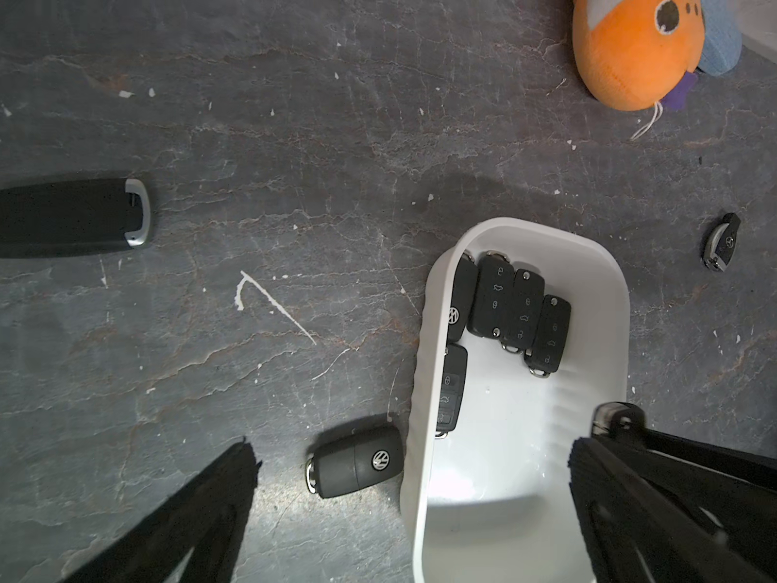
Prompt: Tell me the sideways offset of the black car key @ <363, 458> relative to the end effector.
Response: Left 0.035 m.

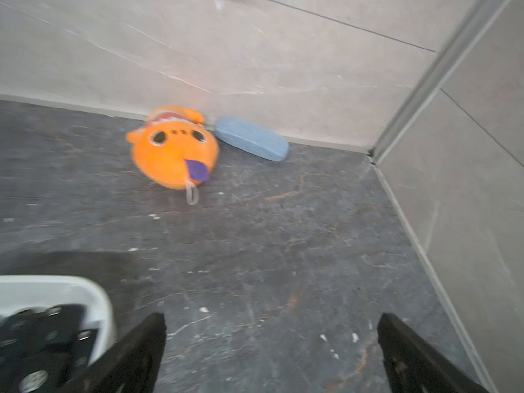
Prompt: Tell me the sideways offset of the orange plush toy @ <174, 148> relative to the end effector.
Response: Left 0.138 m.

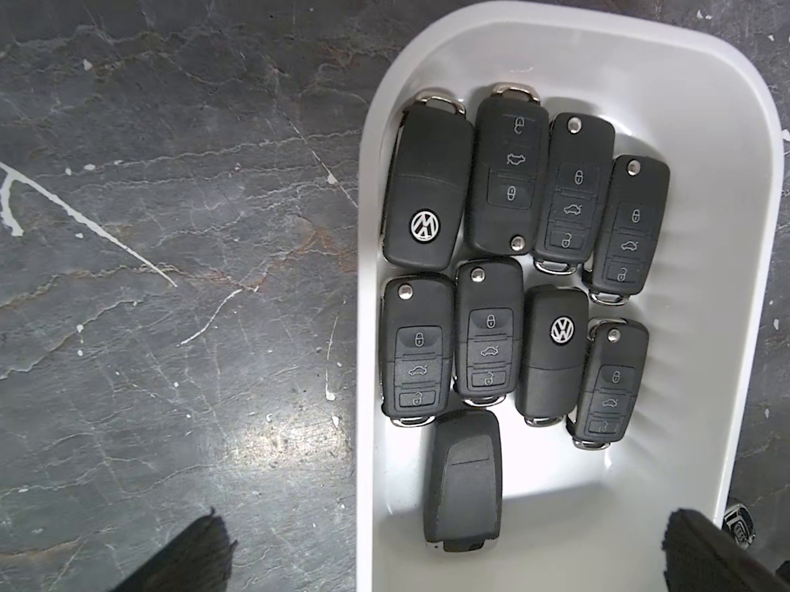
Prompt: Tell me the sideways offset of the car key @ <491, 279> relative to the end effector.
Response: Right 0.020 m.

